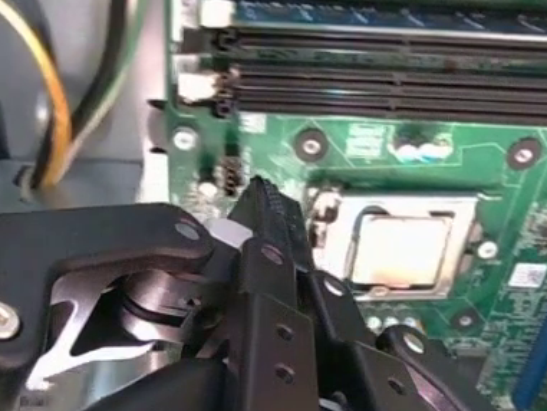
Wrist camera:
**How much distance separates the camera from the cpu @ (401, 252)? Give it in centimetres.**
21.7 centimeters

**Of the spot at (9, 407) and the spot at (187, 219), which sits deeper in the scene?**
the spot at (187, 219)

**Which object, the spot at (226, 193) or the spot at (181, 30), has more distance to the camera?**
the spot at (226, 193)

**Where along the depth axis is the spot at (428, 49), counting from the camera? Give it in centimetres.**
18.3 centimeters

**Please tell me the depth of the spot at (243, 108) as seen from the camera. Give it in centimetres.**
18.6 centimeters

